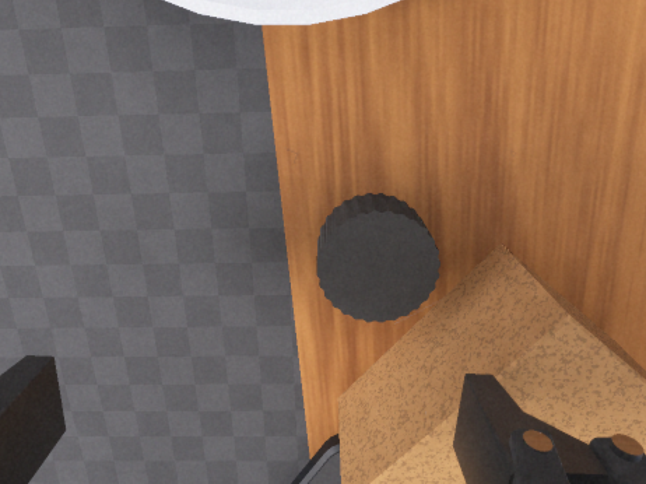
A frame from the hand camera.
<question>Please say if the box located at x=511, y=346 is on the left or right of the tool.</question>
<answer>right</answer>
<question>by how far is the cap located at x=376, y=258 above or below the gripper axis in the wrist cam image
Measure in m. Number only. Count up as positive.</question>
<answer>0.019</answer>
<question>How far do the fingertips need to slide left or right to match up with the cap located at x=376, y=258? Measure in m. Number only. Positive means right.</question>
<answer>0.030</answer>
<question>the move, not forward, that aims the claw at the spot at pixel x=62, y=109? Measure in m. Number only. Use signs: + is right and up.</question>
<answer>(-0.064, 0.058)</answer>
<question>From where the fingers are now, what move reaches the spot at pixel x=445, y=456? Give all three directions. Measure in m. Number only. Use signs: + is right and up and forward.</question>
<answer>(0.046, -0.026, 0.011)</answer>
